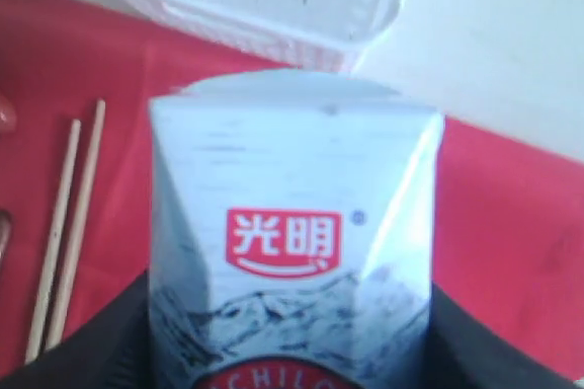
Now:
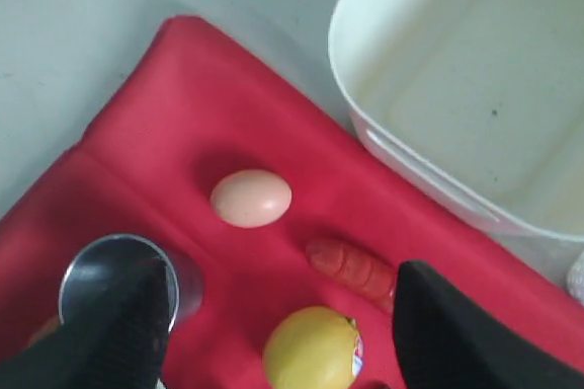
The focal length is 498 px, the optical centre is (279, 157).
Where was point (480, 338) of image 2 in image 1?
on the gripper
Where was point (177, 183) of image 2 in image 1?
out of view
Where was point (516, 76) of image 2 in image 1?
out of view
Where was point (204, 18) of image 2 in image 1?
out of view
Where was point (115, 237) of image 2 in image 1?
out of view
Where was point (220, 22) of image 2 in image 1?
out of view
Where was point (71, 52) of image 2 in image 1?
out of view
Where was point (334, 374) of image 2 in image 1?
out of view
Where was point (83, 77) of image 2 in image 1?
out of view
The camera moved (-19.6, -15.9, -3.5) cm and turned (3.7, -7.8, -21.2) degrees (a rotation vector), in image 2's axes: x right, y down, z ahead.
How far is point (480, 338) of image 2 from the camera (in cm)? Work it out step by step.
Match in image 1: it moves with the camera, so can't triangulate
Depth by eye ≈ 8.3 cm
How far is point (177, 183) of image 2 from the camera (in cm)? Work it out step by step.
Match in image 1: out of view, so can't triangulate
Depth by eye ≈ 38.8 cm
